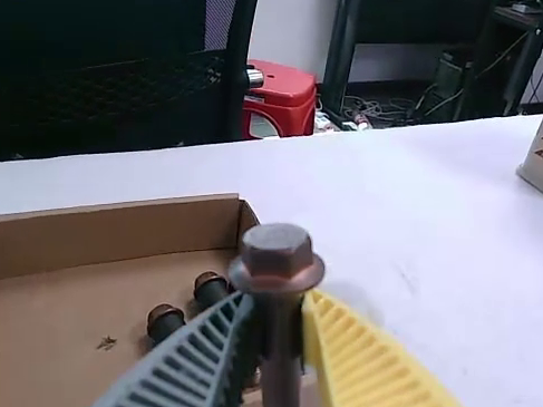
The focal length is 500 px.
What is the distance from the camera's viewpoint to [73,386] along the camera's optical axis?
0.252 m

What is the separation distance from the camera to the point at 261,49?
6.726 ft

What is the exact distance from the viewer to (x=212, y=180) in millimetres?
438

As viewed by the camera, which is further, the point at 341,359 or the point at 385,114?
the point at 385,114

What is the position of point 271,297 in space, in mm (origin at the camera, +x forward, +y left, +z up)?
(110, 0, -20)

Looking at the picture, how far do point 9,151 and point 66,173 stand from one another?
1.127 ft

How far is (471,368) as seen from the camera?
0.953 ft

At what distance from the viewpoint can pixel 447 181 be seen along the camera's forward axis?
48.3cm

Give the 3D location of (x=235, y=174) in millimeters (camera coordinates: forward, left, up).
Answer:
(449, 32, 26)

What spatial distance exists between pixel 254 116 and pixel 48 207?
1152mm

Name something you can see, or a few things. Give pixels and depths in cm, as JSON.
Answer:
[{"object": "box floor", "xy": [61, 346], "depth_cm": 27.1}, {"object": "copper bolt", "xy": [278, 259], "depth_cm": 10.7}]

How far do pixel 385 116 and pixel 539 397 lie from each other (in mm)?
1961

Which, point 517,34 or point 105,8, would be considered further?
point 517,34

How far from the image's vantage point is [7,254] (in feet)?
0.950

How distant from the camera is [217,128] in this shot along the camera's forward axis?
0.846 meters

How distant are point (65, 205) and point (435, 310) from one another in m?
0.276

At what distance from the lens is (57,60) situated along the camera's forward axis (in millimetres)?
667

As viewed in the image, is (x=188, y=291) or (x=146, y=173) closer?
(x=188, y=291)
